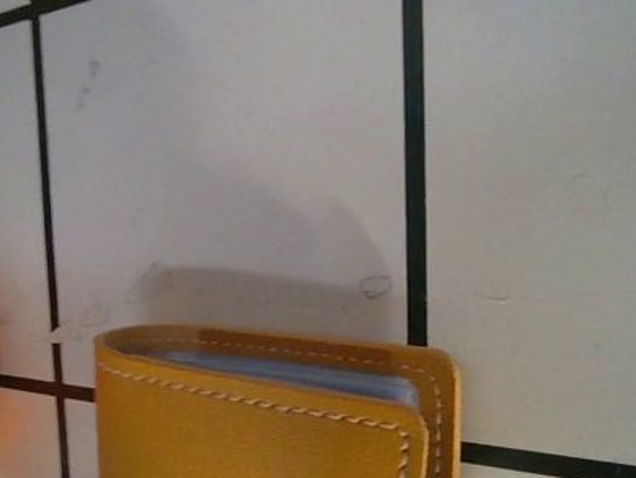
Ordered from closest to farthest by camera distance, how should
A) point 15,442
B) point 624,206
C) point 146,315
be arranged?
point 624,206 → point 146,315 → point 15,442

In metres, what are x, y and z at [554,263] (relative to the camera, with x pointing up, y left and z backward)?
(-0.004, -0.039, -0.106)

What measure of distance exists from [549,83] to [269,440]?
0.075m

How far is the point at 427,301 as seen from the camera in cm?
11.6

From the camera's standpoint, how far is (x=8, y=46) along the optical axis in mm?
164

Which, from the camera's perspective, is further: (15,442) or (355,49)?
(15,442)

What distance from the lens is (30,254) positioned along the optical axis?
6.47 inches

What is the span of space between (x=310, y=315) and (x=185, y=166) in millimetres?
44

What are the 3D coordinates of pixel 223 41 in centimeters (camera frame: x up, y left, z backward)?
(4.1, 2.0, -13.4)

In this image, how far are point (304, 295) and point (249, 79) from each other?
0.151 feet

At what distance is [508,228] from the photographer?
0.358 ft

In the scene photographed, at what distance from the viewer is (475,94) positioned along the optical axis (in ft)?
0.364

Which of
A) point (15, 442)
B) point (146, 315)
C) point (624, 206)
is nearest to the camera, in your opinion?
point (624, 206)

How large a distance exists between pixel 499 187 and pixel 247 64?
5.7 cm

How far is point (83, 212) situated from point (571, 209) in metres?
0.112

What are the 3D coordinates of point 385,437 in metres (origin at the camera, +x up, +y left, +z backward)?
(-0.031, -0.011, -0.097)

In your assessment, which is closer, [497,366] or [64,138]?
[497,366]

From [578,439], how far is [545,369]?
13 millimetres

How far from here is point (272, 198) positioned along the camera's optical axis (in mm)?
130

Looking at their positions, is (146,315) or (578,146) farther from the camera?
(146,315)

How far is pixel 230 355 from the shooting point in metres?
0.127

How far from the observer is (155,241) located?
14.4 centimetres

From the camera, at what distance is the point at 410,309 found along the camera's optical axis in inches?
4.62
